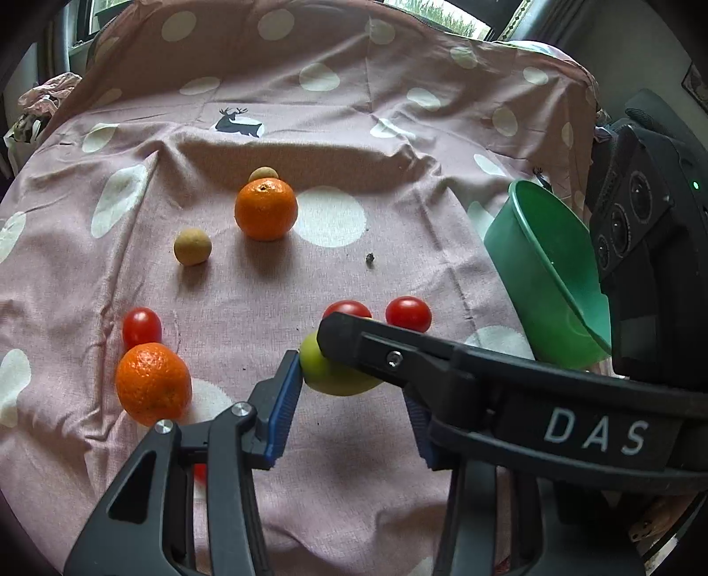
[INFO] pixel column 401, row 354 depth: 73 millimeters.
[INFO] depth to the dotted pink cloth near column 354, row 133: 298 millimeters.
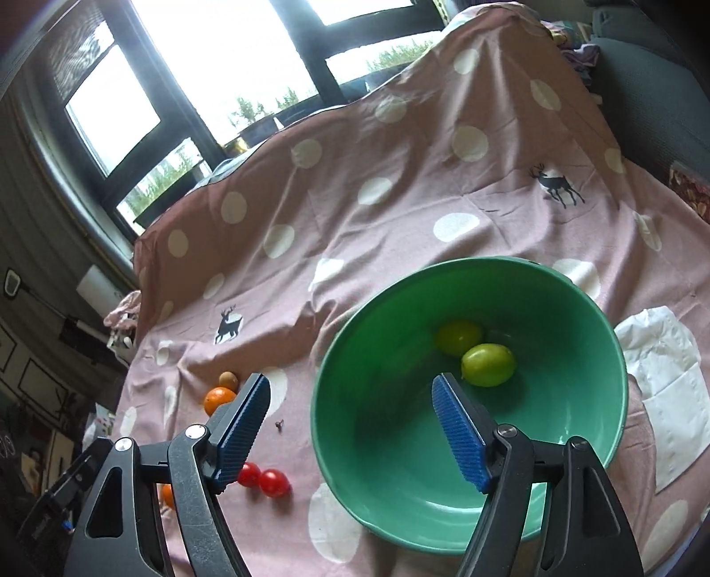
[INFO] pixel column 488, row 171 depth: 372 millimeters.
[INFO] depth to pixel column 247, row 281: 481 millimeters.
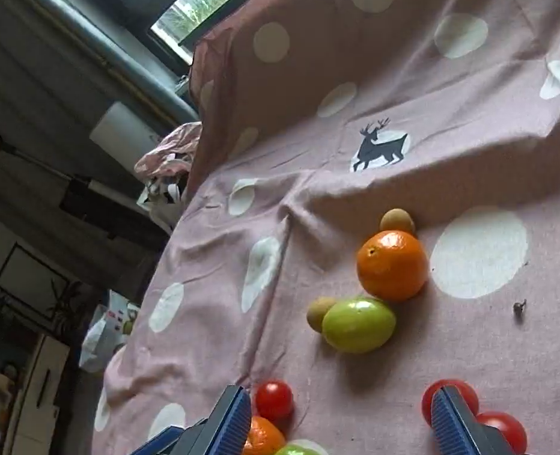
[INFO] pixel column 508, row 247 depth: 195 millimeters.
[INFO] depth to pixel column 280, row 430: 225 millimeters.
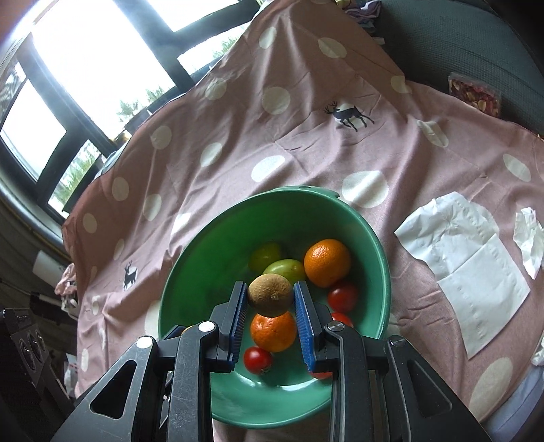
[INFO] pixel column 285, row 284 depth: 115 millimeters.
[INFO] depth to pixel column 419, row 284: 155 millimeters.
